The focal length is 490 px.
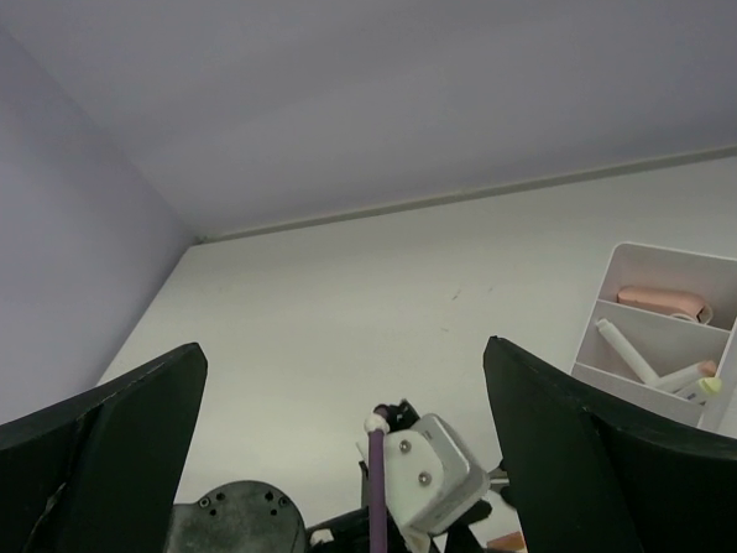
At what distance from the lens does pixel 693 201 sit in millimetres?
569

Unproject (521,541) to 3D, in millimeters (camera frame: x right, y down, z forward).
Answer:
(127, 220, 400)

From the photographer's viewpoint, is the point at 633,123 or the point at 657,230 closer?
the point at 657,230

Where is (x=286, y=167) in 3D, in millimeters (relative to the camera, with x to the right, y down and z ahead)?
(-146, -193, 869)

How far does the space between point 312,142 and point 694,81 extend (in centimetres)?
53.1

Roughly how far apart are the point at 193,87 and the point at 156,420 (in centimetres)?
78.5

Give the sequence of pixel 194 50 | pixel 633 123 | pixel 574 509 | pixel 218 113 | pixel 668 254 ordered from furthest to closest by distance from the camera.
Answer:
pixel 218 113, pixel 194 50, pixel 633 123, pixel 668 254, pixel 574 509

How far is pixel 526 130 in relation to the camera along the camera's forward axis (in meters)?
0.70

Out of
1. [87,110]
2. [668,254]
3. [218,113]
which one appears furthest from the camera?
[87,110]

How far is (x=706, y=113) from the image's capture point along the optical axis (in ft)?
2.00

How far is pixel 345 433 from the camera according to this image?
551 millimetres

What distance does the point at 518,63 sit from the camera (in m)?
0.63

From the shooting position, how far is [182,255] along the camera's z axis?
1.05 m

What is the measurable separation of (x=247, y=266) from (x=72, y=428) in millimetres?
820

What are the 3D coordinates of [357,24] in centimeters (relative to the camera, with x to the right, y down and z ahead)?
(-1.4, -32.9, 64.0)

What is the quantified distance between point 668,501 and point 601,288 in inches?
14.61

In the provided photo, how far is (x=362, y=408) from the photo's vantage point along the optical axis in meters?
0.56

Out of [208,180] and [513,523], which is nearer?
[513,523]

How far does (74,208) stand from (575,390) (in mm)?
956

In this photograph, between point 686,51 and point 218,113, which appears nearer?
point 686,51

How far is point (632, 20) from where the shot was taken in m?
0.56

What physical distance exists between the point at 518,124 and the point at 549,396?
66.3 cm

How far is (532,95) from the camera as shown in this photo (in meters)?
0.66
